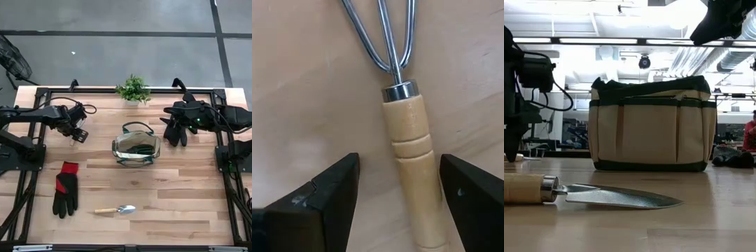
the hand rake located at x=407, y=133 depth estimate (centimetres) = 9.5
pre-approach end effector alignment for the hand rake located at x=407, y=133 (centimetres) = 0.2 right, 2.1 up
